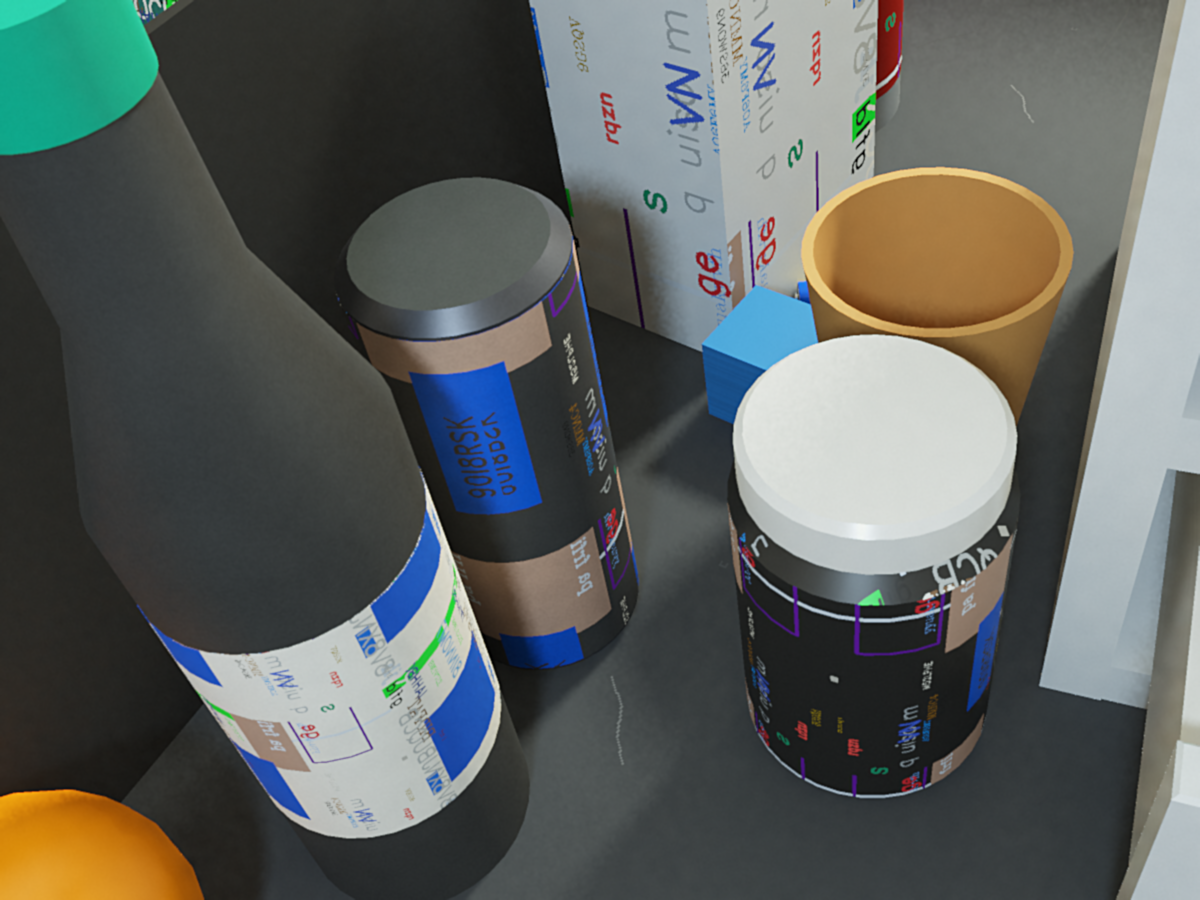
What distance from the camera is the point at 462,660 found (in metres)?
0.276

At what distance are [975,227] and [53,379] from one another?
0.242m

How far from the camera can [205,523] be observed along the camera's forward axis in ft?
0.696

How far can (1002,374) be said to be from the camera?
1.068 ft

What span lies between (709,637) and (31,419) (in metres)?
0.184

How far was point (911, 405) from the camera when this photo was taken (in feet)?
0.861

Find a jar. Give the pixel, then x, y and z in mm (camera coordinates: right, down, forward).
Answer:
(872, 558), at (53, 21, 248)

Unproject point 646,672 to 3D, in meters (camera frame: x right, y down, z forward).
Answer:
(0.013, 0.062, 0.355)

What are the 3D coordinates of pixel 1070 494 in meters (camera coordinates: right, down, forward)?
(0.138, 0.013, 0.376)

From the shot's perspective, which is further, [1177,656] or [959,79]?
[959,79]

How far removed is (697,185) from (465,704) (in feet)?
0.583

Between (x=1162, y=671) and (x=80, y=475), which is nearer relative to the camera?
(x=80, y=475)

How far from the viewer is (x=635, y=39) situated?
0.357 metres

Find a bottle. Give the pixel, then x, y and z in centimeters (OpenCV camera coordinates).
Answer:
(251, 477), at (-5.7, 0.5, 21.1)

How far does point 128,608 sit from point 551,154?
8.27 inches

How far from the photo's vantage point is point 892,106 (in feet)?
1.666

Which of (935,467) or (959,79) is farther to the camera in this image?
(959,79)

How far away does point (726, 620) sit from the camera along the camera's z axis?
363mm

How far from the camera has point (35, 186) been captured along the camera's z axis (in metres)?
0.176
